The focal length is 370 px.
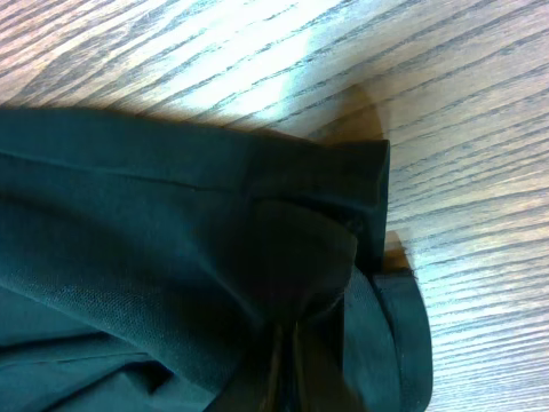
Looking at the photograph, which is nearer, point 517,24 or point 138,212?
point 517,24

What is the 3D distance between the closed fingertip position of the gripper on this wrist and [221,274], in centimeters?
9.6

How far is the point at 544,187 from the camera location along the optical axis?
0.516ft

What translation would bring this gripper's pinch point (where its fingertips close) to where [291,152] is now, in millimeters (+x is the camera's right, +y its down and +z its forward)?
(5, -58, 70)

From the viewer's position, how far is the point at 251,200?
0.576ft

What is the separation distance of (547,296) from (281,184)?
0.472ft

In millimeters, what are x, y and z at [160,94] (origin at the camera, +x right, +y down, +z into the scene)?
(-51, -50, 167)

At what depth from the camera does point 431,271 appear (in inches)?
7.18

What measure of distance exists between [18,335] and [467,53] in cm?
29.2

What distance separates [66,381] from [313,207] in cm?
21.2

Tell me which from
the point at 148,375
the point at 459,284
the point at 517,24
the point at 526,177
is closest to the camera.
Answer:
the point at 517,24

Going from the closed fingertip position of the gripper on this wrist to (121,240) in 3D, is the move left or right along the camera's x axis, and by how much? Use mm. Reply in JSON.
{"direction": "left", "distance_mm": 81}

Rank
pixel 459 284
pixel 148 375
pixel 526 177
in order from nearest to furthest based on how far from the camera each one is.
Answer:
pixel 526 177 → pixel 459 284 → pixel 148 375

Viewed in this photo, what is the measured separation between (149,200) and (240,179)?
4.8cm

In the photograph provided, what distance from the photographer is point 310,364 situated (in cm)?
6.8

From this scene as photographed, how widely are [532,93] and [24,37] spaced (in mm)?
216

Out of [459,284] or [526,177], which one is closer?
[526,177]

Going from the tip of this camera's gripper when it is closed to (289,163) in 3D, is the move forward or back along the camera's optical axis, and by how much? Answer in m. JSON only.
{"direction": "forward", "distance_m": 0.070}

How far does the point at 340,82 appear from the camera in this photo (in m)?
0.153

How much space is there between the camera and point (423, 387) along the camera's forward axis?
0.204 m

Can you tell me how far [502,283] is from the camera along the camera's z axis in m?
0.179

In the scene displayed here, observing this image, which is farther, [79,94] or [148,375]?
[148,375]

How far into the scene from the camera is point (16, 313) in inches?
9.00

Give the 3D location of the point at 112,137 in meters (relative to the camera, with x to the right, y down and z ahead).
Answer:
(-0.075, -0.032, 0.174)

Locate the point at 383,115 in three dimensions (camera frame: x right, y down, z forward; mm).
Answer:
(46, -39, 156)

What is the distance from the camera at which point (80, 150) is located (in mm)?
179

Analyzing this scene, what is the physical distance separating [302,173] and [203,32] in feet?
0.235
